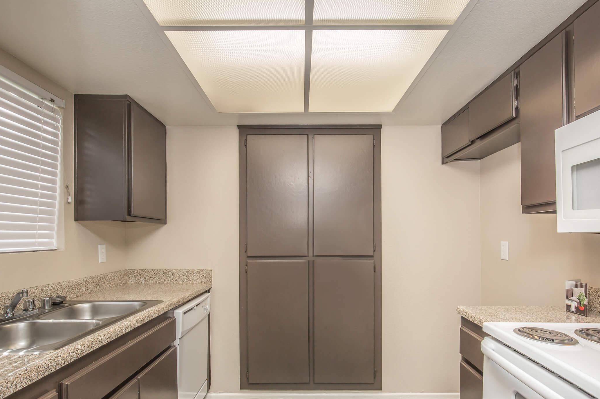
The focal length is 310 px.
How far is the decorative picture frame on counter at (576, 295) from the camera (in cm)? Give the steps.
Endpoints: (577, 279), (577, 314)
Actual size ≈ 16.3 cm
Size in pixels = 314 - 279 = 35 px
Depth = focal length × actual size / size in pixels = 310 × 16.3 / 35 = 144.4 cm
